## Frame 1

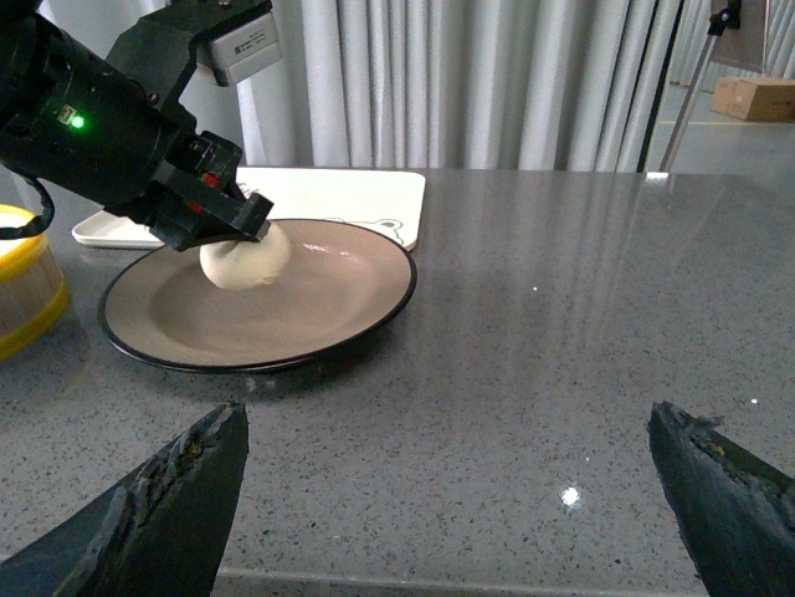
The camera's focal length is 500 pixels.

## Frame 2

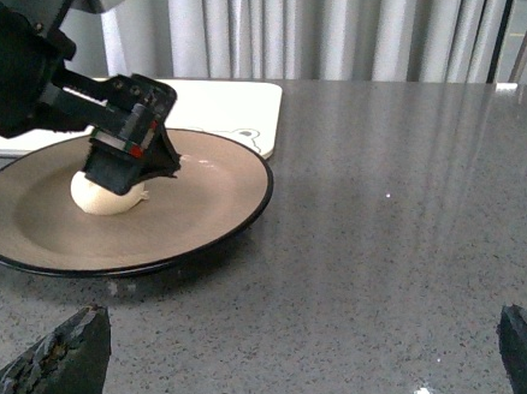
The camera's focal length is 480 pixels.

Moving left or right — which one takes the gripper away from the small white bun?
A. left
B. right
B. right

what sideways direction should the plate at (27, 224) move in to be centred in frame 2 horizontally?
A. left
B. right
B. right

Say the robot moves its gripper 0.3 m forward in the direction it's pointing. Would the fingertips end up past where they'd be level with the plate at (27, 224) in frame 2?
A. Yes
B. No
A. Yes

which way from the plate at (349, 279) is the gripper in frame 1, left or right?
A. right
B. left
A. right

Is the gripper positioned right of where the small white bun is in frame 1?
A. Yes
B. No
A. Yes

